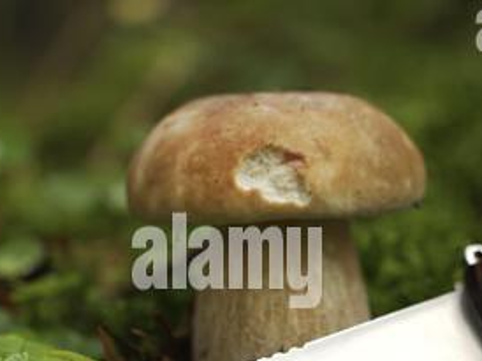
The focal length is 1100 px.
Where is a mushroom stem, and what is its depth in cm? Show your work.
Pixel: (271, 310)
Edges: (192, 354), (357, 266)
Apparent size = √((357 - 192)² + (354 - 266)²) = 187 px
Actual size ≈ 4.2 cm
Depth = focal length · actual size / apparent size = 1100 · 4.2 / 187 = 24.7 cm
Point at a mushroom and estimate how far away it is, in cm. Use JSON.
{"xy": [277, 191], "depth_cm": 21.7}
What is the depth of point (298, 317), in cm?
24.4
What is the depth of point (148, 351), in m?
0.255
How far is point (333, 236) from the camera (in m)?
0.246
